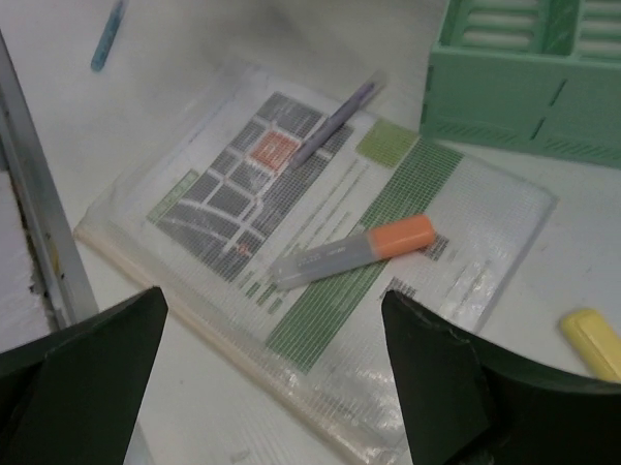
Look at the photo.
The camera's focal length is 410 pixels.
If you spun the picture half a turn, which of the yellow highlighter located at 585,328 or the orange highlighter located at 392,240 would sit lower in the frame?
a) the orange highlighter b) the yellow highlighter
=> a) the orange highlighter
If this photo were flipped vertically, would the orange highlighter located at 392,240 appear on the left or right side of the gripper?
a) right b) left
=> a) right
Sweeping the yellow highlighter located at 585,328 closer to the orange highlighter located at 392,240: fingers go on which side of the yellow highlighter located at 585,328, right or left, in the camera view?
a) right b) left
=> a) right
